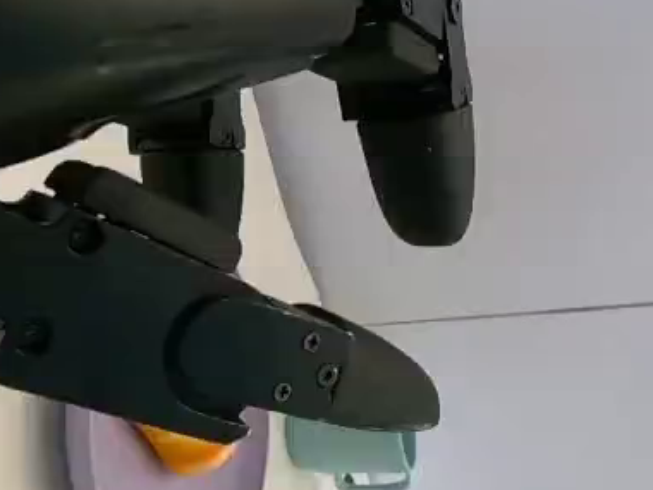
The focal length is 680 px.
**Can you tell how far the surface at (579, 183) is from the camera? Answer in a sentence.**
Seen from the camera, the surface at (579, 183) lies at a depth of 0.58 m.

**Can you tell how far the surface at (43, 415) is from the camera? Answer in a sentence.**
Seen from the camera, the surface at (43, 415) lies at a depth of 0.30 m.

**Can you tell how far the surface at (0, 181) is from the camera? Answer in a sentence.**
Seen from the camera, the surface at (0, 181) lies at a depth of 0.30 m.

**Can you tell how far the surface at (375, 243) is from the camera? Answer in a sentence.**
Seen from the camera, the surface at (375, 243) lies at a depth of 0.67 m.

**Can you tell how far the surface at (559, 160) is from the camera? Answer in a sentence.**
Seen from the camera, the surface at (559, 160) lies at a depth of 0.58 m.

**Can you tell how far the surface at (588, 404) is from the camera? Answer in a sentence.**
Seen from the camera, the surface at (588, 404) lies at a depth of 0.69 m.

